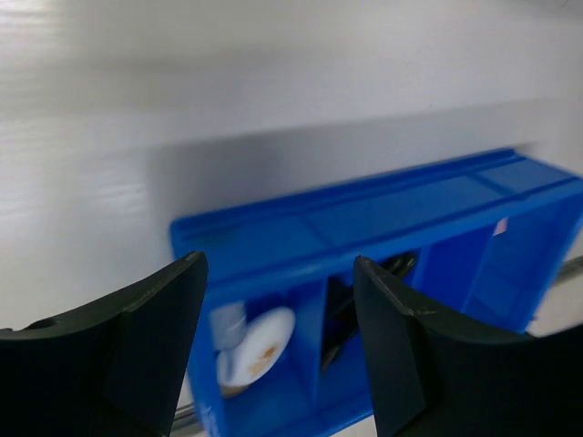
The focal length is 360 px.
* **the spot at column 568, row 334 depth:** 3.7 cm
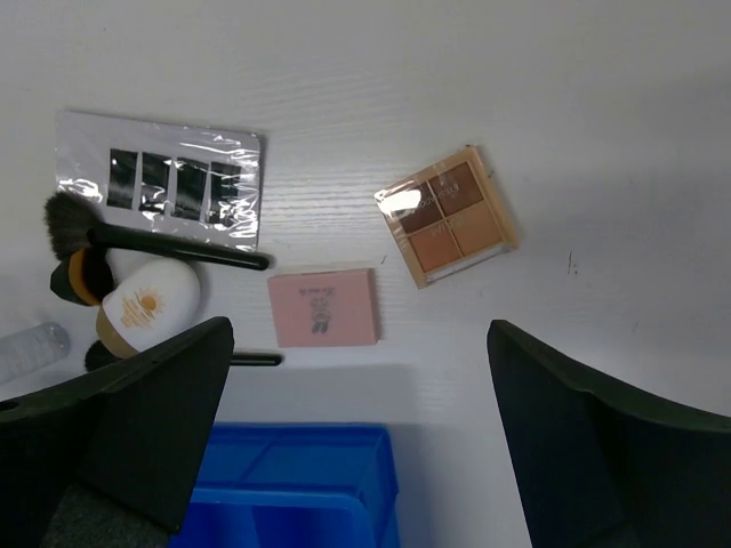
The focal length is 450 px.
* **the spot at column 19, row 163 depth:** 35.8 cm
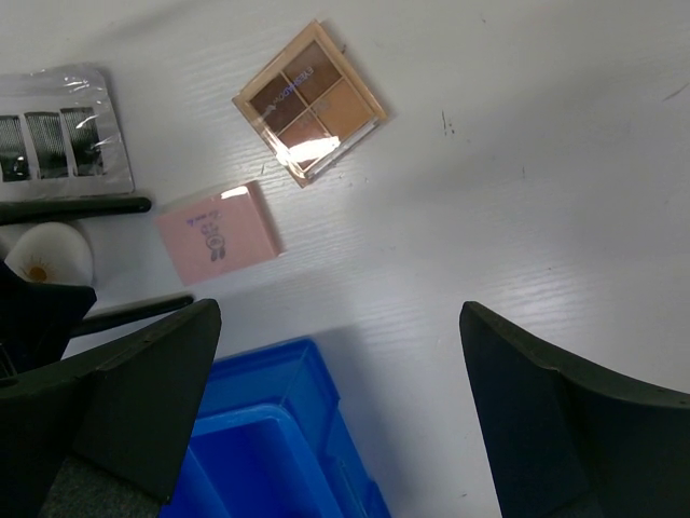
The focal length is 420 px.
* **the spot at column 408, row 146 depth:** 25.5 cm
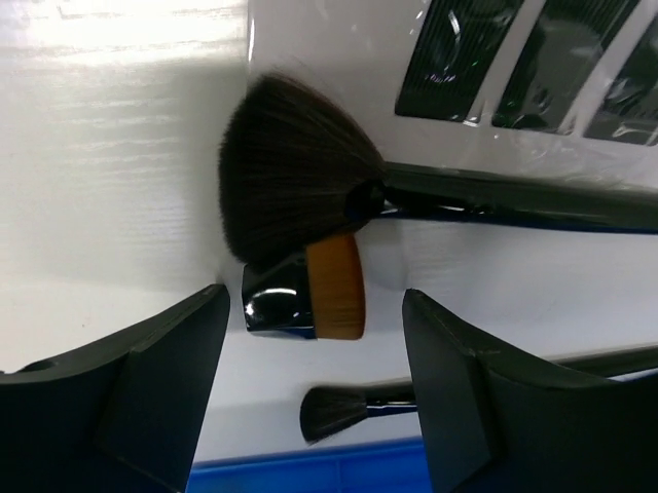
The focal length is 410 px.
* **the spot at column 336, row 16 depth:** 9.7 cm
